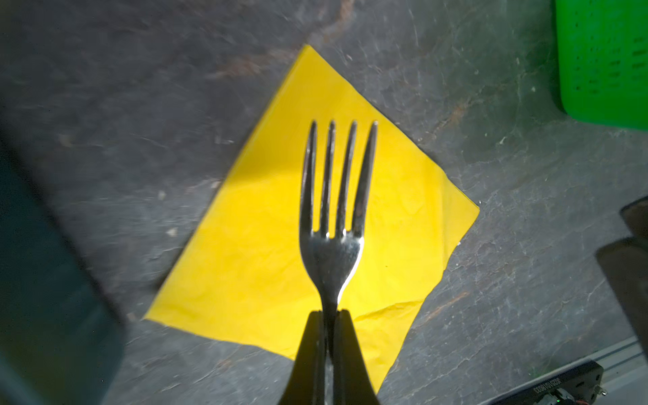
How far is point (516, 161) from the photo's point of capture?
0.691ft

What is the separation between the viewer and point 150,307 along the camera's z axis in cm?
16.0

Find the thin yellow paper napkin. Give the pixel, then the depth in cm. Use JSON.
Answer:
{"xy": [252, 252], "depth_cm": 16.7}

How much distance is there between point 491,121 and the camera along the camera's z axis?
0.194 metres

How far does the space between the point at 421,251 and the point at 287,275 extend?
4.73 inches

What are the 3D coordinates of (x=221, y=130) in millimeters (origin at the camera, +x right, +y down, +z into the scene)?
(-68, -40, 146)

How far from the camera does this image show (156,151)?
0.140 m

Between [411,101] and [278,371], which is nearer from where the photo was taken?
[411,101]

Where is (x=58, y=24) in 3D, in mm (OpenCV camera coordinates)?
(-139, -83, 117)

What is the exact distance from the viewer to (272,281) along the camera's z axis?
176mm

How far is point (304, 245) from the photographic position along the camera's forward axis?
8.7 centimetres

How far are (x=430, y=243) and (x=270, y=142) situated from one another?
16.0cm

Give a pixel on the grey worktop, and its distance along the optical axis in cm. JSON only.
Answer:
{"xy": [491, 176], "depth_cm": 20.7}

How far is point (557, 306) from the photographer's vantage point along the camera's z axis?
0.277 m

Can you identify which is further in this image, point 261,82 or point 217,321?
point 217,321

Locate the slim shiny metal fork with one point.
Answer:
[333,245]

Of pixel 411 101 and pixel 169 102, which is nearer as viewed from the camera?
pixel 169 102

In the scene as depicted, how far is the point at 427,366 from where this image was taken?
245 millimetres

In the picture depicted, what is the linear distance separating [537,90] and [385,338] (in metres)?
0.251

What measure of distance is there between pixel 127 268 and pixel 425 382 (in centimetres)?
30.0
